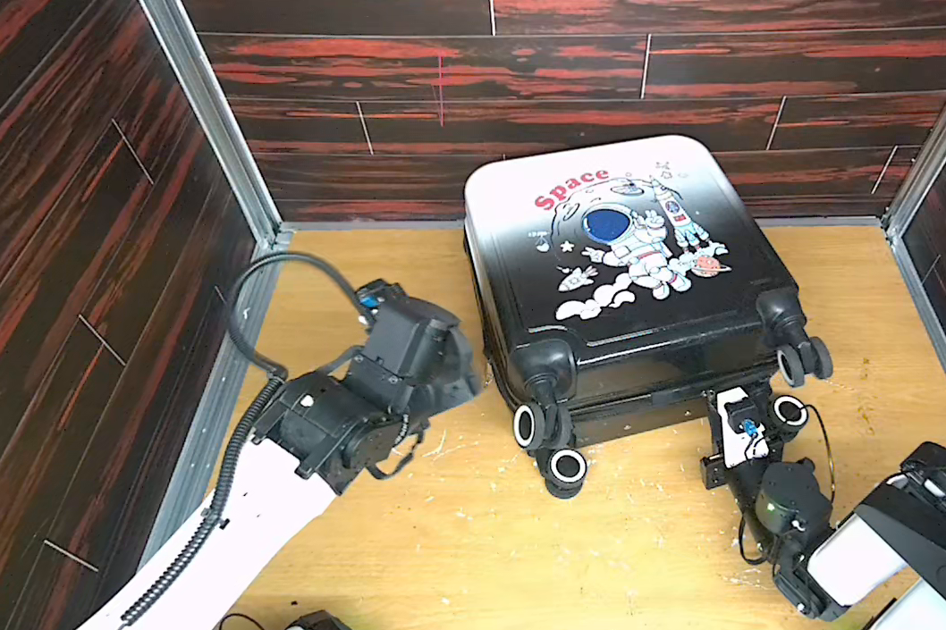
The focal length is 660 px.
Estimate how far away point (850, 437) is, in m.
0.963
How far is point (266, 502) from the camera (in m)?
0.443
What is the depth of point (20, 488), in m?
0.686
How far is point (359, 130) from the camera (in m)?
1.084
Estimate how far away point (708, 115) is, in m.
1.063
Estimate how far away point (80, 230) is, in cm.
76.6
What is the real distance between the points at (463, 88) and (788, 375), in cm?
63.5
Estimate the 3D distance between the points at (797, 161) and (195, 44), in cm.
99.0
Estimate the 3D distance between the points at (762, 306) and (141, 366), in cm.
83.0
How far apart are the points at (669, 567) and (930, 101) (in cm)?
82.9
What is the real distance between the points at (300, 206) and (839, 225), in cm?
101.6
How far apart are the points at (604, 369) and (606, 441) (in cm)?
21.3
